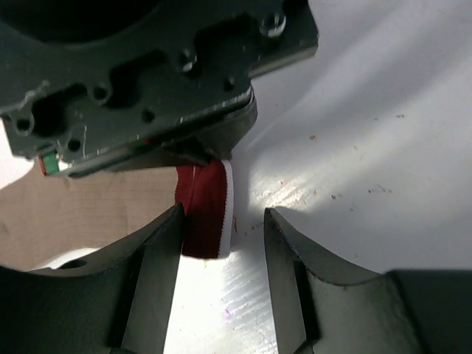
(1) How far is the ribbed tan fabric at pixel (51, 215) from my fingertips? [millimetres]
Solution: Approximately 170 millimetres.
